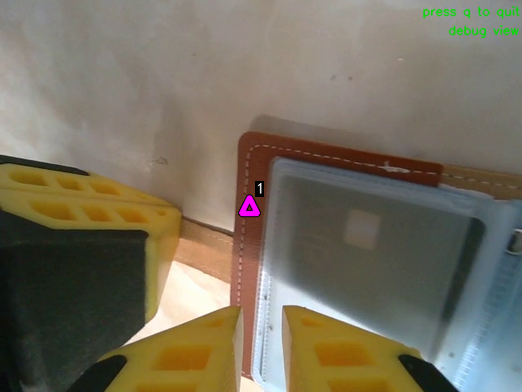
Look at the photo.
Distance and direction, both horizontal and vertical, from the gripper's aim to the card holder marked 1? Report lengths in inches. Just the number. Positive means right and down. (-0.2, -0.9)
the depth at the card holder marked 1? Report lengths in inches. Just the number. 4.4
